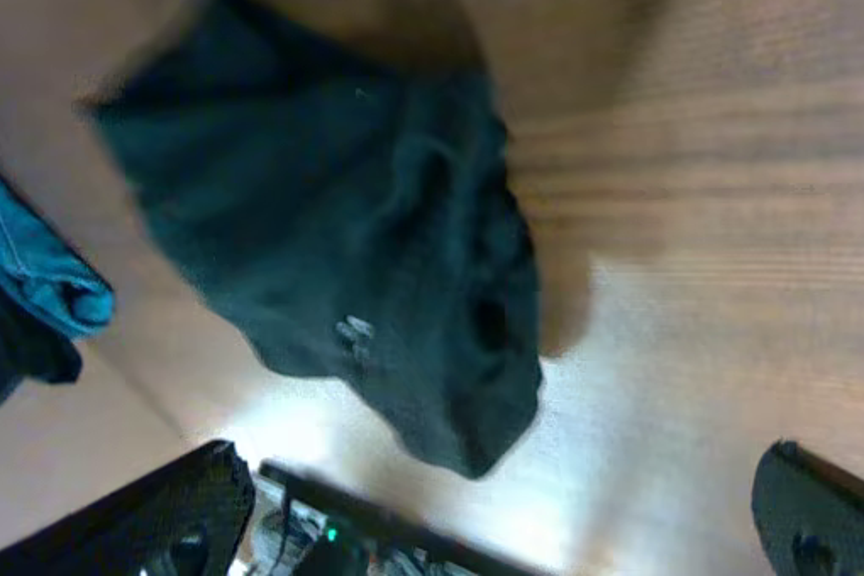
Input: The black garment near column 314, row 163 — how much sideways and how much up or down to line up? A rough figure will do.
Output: 6 centimeters left and 3 centimeters up should do it.
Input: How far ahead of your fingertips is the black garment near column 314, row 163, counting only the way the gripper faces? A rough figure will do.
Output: 10 centimeters from the fingertips.
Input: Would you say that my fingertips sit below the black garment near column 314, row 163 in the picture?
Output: Yes.
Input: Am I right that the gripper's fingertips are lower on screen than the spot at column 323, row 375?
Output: Yes.
